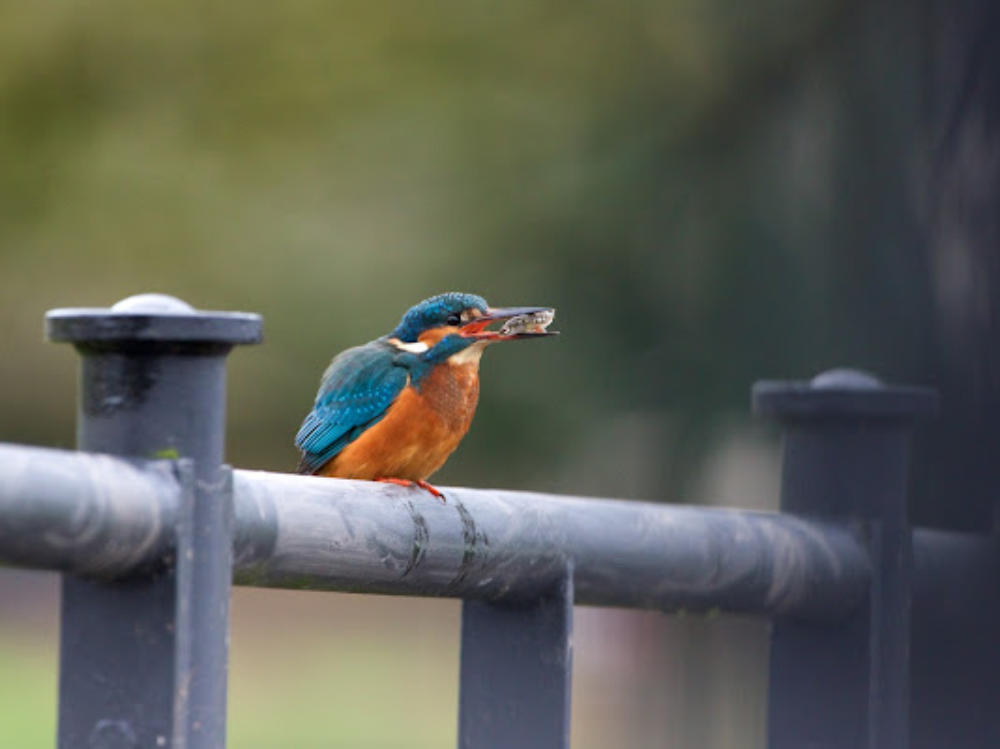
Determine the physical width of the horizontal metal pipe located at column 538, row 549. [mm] 50
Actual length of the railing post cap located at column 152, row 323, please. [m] 0.095
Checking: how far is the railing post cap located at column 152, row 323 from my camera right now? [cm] 108.0
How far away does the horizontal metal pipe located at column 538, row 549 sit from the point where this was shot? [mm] 1265
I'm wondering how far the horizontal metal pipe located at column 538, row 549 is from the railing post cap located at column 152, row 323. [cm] 27.3
